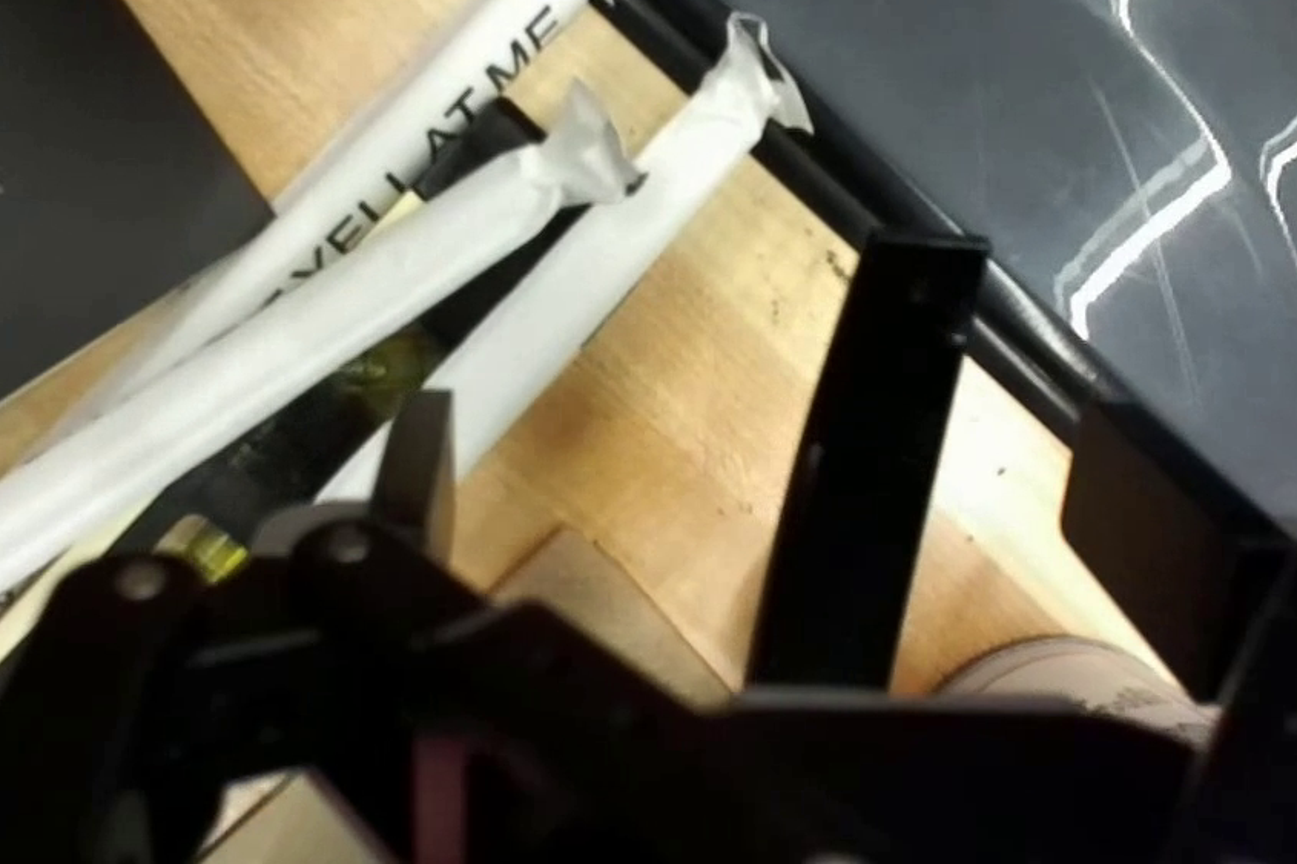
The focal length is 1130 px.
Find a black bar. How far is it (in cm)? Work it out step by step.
Location: (874, 451)
Edge pixels: (798, 447), (934, 478)
Apparent size = √((934 − 798)² + (478 − 447)²) = 139 px
Real size ≈ 1.7 cm
Distance = focal length × real size ÷ apparent size = 1130 × 1.7 ÷ 139 = 13.8 cm
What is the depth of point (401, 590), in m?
0.11
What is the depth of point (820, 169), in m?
0.23
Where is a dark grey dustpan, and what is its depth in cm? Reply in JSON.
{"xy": [958, 6], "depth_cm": 22.0}
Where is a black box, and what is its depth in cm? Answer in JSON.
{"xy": [8, 174], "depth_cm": 19.2}
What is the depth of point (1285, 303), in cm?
23.5
